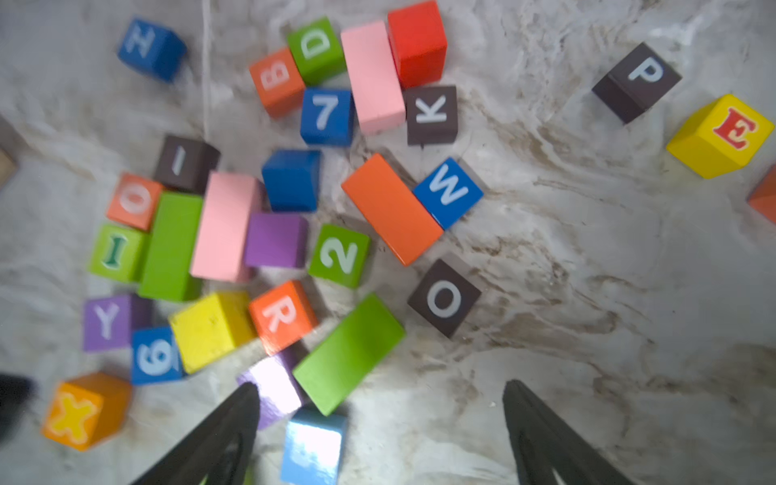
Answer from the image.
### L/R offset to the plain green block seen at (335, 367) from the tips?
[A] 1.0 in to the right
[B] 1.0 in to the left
B

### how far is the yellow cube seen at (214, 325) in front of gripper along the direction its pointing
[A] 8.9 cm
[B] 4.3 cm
B

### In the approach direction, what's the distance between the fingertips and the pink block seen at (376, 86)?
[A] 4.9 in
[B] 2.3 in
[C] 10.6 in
A

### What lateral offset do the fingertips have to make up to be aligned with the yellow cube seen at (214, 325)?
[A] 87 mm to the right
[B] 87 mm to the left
B

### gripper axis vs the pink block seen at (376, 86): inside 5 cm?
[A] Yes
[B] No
B

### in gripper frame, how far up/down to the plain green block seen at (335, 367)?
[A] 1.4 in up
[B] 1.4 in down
B

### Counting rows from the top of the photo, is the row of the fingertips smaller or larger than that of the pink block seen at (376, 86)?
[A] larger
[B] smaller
A

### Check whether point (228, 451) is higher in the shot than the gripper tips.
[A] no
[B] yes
A

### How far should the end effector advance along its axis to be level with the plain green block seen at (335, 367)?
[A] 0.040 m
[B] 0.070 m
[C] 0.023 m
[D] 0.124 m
A

